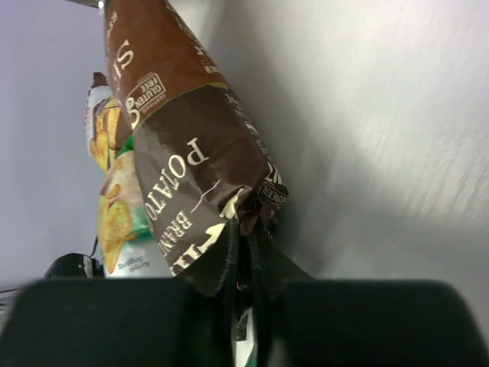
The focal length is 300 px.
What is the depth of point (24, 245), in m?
0.748
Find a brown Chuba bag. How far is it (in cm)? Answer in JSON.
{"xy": [208, 173], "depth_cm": 14.7}
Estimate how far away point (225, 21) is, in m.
0.258
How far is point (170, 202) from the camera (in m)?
0.161
